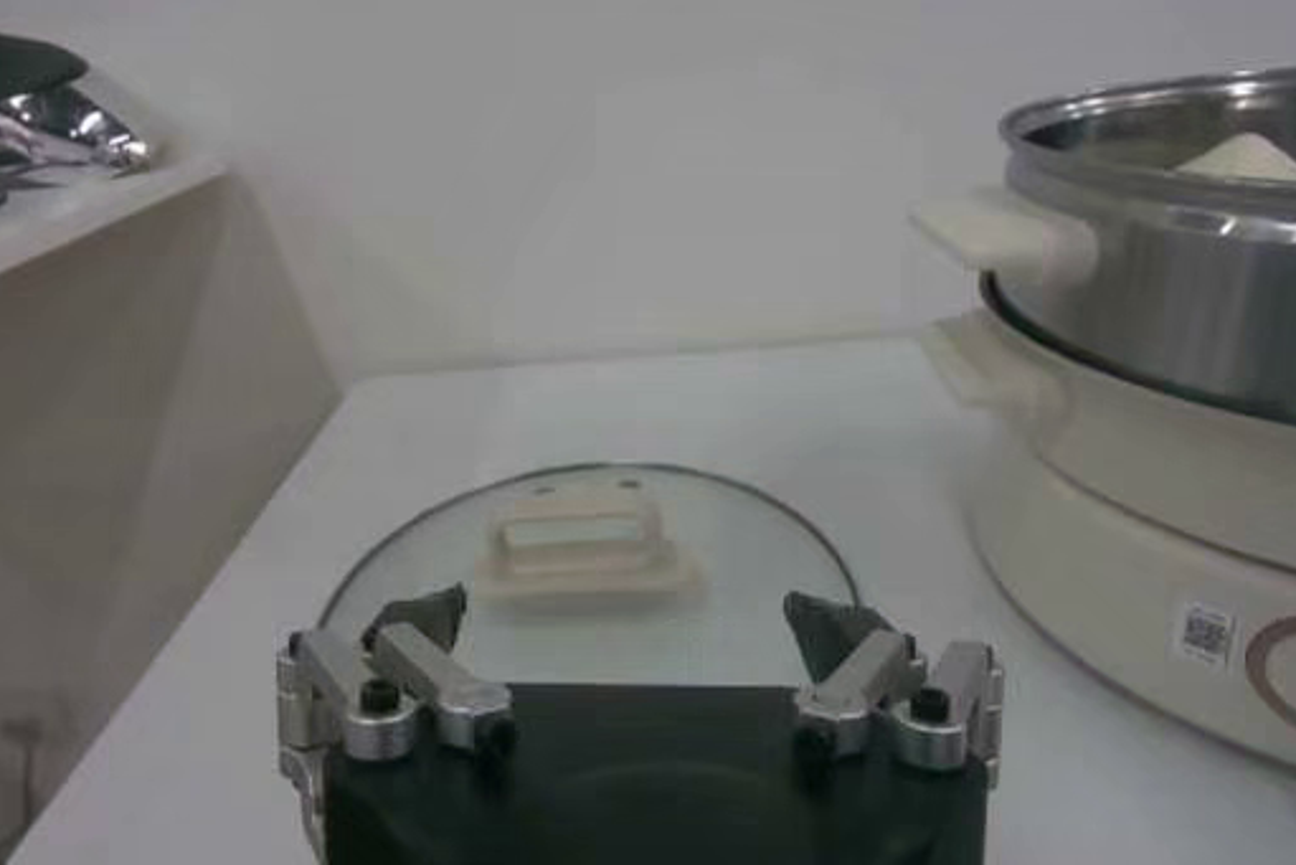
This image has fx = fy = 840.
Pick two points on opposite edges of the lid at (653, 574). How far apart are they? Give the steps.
Actual span ≈ 28.5 cm
Edge pixels: (351, 574), (848, 574)
Span in pixels = 848 − 351 = 497 px
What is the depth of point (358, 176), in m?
0.681
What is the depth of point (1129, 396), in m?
0.306
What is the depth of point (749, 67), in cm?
62.4
